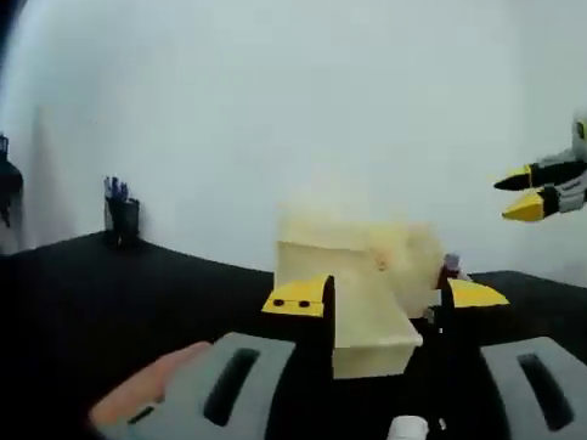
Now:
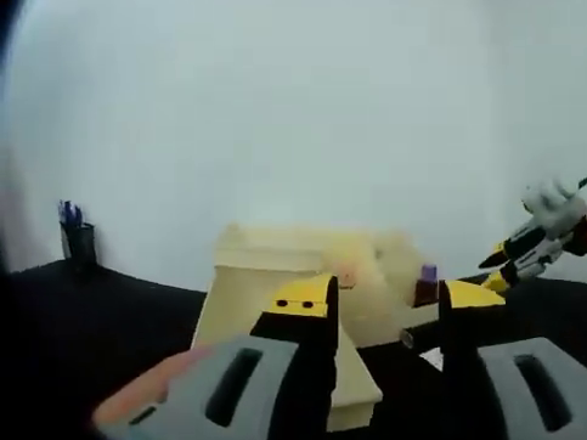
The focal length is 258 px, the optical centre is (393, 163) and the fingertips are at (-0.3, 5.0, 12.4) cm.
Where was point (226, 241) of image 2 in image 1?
[287, 219]
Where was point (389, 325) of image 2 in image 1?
[415, 303]
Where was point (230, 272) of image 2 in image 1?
[291, 249]
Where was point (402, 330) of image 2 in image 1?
[427, 307]
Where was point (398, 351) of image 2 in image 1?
[421, 325]
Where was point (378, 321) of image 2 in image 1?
[406, 299]
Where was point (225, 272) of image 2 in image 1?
[287, 248]
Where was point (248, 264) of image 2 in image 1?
[308, 242]
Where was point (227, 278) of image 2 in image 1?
[289, 254]
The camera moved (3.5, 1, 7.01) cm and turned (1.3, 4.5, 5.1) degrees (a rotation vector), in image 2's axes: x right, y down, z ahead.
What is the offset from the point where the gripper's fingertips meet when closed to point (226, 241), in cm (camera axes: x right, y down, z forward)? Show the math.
In image 1: (287, 219)
Lens distortion: too large to triangulate
Depth by eye ~ 26.5 cm
Right of the camera ~ -21.0 cm
Down from the camera ~ 9.8 cm
From the fingertips = (right, down, depth) - fingertips = (-21.0, 9.8, 26.5) - (-0.3, 5.0, 12.4) = (-20.7, 4.8, 14.1) cm
Between the fingers? no
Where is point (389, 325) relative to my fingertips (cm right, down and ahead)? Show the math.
In image 1: (415, 303)
Lens distortion: too large to triangulate
Depth by eye ~ 30.6 cm
Right of the camera ~ -0.5 cm
Down from the camera ~ 22.2 cm
From the fingertips = (right, down, depth) - fingertips = (-0.5, 22.2, 30.6) - (-0.3, 5.0, 12.4) = (-0.2, 17.2, 18.2) cm
Between the fingers? no
